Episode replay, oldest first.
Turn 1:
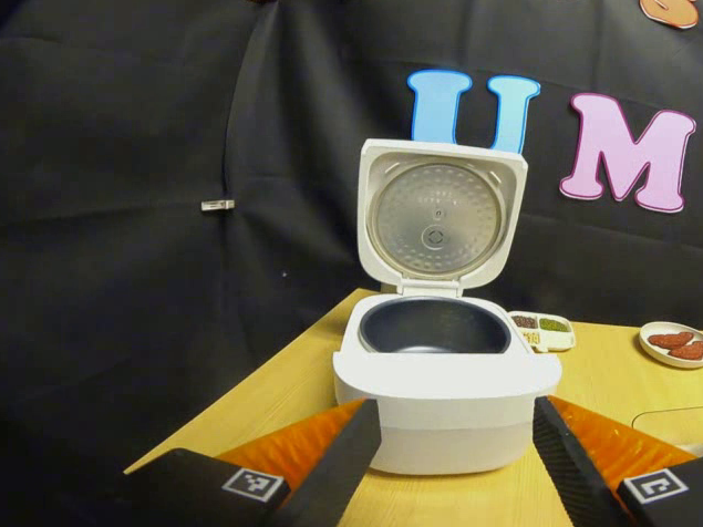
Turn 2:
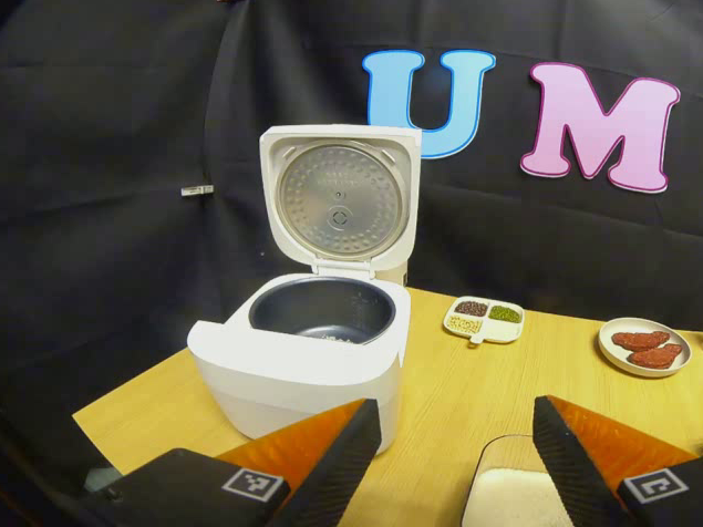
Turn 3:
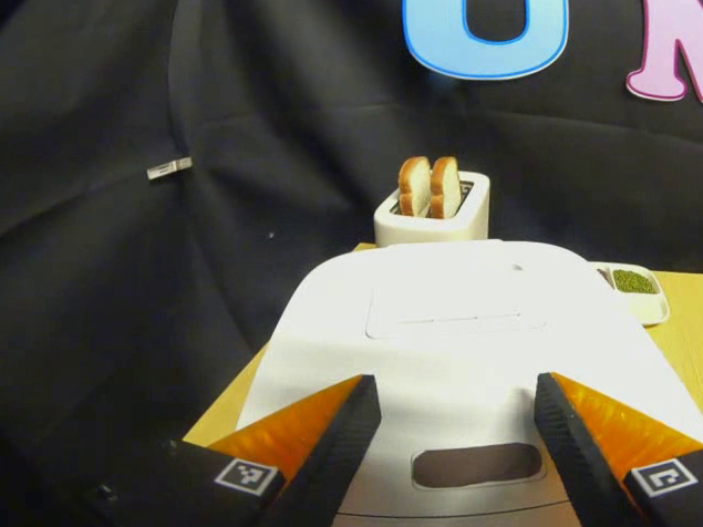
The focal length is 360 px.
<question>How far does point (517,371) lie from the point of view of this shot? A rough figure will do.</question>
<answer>About 0.18 m</answer>
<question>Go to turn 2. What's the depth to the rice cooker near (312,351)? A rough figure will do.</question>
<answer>About 0.33 m</answer>
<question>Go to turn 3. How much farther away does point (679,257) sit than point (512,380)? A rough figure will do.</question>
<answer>About 0.28 m</answer>
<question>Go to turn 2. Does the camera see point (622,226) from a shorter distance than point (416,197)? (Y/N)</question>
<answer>N</answer>
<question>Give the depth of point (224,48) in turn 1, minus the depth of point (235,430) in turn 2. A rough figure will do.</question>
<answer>0.35 m</answer>
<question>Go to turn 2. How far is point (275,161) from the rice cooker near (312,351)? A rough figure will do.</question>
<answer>About 0.33 m</answer>
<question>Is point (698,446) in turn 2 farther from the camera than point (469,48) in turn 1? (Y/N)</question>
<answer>N</answer>
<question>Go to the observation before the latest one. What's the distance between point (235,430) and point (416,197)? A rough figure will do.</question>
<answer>About 0.45 m</answer>
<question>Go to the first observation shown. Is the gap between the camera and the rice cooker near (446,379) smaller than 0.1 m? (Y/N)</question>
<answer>N</answer>
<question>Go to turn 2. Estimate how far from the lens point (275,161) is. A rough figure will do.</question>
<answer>About 0.51 m</answer>
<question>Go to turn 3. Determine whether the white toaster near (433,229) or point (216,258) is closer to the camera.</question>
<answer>The white toaster near (433,229)</answer>
